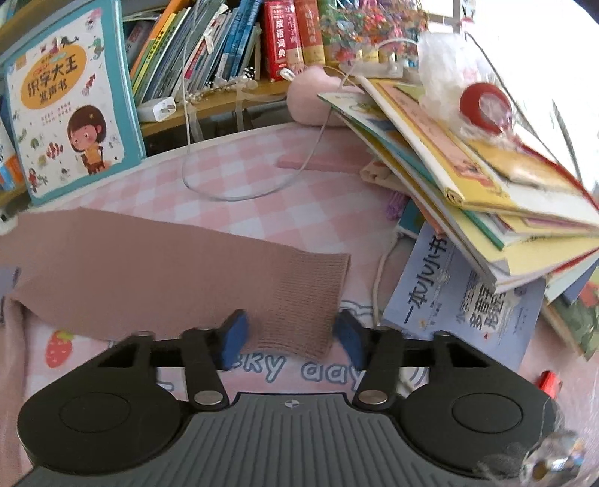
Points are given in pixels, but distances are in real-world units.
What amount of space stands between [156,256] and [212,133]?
240 mm

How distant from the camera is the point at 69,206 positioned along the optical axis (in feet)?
0.993

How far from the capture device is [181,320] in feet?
0.565

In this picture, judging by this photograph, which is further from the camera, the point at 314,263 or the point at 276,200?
the point at 276,200

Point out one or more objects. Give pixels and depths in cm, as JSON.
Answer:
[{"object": "stacked picture books", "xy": [467, 157], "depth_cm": 14.5}]

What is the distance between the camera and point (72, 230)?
24.5 cm

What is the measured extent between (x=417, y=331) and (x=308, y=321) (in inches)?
2.60

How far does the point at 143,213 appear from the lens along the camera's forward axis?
263mm

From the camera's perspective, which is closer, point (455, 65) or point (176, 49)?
point (455, 65)

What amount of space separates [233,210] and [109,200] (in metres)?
0.181

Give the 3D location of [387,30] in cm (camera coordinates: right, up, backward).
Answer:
(15.0, 33.3, -31.2)

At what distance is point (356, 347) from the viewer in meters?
0.095

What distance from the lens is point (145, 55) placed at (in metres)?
0.305

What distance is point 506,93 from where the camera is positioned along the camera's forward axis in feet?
0.497

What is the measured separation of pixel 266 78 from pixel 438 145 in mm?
336

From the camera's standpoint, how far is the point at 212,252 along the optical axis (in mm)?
206

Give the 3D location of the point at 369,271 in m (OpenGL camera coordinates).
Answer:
(0.056, -0.016, -0.188)

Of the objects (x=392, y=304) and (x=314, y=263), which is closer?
(x=392, y=304)
